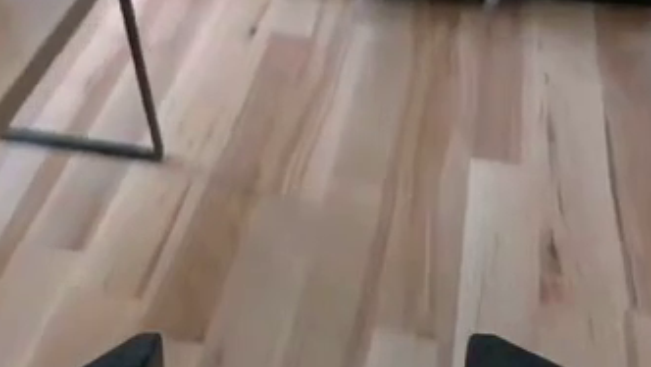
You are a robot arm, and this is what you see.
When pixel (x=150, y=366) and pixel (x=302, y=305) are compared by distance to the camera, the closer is pixel (x=150, y=366).
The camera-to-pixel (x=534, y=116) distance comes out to 0.471 meters.
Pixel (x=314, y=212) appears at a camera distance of 0.404 meters.
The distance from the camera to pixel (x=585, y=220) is 0.406 meters.
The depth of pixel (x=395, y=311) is 0.357 meters.
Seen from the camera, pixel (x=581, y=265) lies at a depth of 0.382 meters.
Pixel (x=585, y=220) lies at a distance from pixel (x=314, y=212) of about 0.166 meters.
